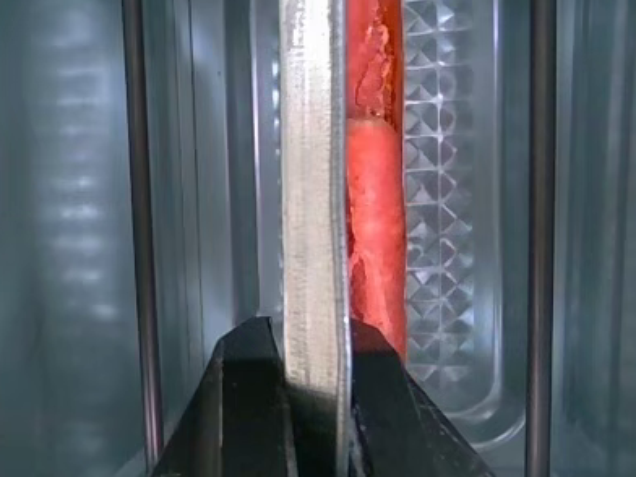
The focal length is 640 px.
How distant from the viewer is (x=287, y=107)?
0.067 metres

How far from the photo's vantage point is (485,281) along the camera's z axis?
331 mm

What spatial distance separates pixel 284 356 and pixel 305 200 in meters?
0.017

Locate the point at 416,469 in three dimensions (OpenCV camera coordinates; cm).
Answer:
(1.0, 2.2, 6.3)

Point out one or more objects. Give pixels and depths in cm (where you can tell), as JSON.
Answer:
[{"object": "red sausages", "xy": [372, 200]}, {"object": "sausage tray", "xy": [312, 133], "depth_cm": 6.6}]

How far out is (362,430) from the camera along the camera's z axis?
6.5 cm

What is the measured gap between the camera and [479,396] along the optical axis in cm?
33.4

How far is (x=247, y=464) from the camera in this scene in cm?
6.0

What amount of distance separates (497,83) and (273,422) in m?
0.288

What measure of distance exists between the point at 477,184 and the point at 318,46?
0.274 m

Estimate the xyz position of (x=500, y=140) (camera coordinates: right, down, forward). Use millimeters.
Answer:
(87, -47, 324)

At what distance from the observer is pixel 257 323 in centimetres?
8.4

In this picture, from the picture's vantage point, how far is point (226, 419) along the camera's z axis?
6.5cm

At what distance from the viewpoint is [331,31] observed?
0.067 m
